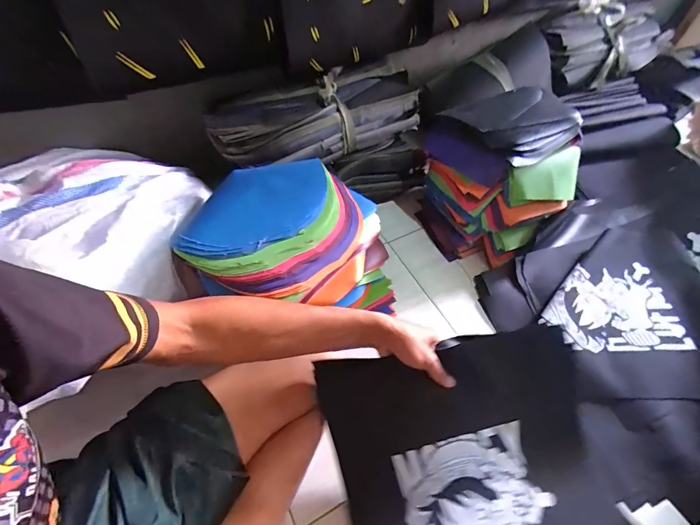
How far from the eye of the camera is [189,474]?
436 mm

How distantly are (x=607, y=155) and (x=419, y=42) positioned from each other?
53.8cm

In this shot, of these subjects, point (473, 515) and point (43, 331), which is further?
point (473, 515)

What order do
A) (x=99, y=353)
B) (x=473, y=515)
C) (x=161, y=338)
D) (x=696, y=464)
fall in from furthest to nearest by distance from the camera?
1. (x=696, y=464)
2. (x=473, y=515)
3. (x=161, y=338)
4. (x=99, y=353)

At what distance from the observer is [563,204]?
0.691 metres

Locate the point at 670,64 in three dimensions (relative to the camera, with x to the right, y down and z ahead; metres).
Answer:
(0.898, -0.555, 0.977)

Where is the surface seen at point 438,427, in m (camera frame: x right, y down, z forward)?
(0.128, 0.241, 0.509)

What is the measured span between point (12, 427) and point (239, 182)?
1.460 feet

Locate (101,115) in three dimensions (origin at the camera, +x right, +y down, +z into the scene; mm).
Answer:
(-456, -271, 640)

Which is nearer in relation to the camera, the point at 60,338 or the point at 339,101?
the point at 60,338

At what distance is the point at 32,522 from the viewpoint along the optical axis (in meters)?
0.214

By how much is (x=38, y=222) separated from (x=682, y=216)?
1.182 meters

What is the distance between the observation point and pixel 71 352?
24.4 cm

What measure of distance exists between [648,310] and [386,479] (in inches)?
23.09

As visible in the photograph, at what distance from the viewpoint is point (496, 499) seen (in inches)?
19.13

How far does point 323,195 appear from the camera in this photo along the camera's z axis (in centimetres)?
54.9

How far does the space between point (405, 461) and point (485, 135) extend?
55.9 centimetres

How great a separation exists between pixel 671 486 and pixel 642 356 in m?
0.196

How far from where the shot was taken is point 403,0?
647 millimetres

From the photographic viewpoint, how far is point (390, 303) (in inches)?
26.68

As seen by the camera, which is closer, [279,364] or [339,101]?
[279,364]

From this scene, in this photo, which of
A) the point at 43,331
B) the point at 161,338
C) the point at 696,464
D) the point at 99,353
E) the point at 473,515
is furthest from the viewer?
the point at 696,464

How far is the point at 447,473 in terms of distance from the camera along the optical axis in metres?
0.506
